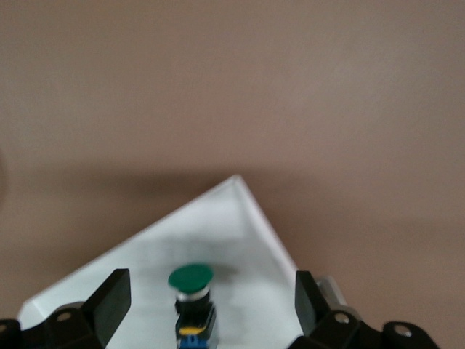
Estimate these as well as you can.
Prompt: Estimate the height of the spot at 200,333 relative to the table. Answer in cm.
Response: Measured up from the table, the spot at 200,333 is at 11.6 cm.

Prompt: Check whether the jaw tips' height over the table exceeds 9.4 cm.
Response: Yes

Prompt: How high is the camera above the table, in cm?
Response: The camera is 32.0 cm above the table.

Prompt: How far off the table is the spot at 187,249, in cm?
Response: Relative to the table, the height of the spot at 187,249 is 7.6 cm.

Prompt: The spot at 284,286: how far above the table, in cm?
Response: Relative to the table, the height of the spot at 284,286 is 8.2 cm.

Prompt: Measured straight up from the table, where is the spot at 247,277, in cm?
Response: Measured up from the table, the spot at 247,277 is at 7.9 cm.

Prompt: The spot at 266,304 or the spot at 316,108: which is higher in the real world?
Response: Of the spot at 266,304 and the spot at 316,108, the spot at 266,304 is higher.

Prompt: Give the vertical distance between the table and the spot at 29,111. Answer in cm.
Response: Relative to the table, the height of the spot at 29,111 is 0.0 cm.

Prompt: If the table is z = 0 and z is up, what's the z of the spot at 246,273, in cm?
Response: Measured up from the table, the spot at 246,273 is at 7.9 cm.

